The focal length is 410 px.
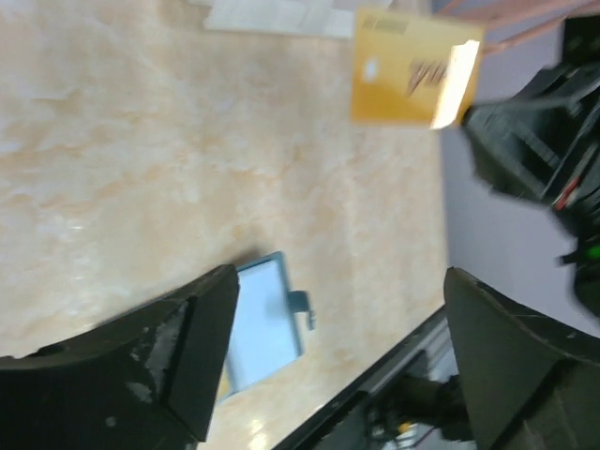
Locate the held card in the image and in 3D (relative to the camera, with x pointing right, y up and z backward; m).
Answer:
[412,66], at (0.056, 0.080, -0.198)

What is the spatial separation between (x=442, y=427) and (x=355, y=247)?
10.41 inches

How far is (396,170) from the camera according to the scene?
1.954 feet

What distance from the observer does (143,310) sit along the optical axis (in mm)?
103

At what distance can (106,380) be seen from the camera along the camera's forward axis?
70mm

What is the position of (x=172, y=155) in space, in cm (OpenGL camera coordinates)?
(-9.3, 5.1, -30.8)

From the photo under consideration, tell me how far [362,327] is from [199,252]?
0.27 metres

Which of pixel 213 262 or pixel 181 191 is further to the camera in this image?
pixel 213 262

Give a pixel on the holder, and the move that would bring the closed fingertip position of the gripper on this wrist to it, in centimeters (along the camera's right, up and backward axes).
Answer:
(262, 323), offset (-4.5, -6.4, -19.9)

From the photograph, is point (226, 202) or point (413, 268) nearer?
point (226, 202)

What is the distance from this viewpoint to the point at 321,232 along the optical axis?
0.45 m

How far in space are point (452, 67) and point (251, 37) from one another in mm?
225

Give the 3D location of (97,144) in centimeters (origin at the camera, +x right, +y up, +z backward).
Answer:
(-12.7, 5.1, -26.6)

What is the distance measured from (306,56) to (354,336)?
330 millimetres

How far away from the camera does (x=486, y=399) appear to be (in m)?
0.10

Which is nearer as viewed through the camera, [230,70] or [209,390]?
[209,390]

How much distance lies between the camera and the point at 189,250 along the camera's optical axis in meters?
0.32

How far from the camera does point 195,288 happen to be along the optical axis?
12.0cm

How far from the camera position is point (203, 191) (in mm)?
329
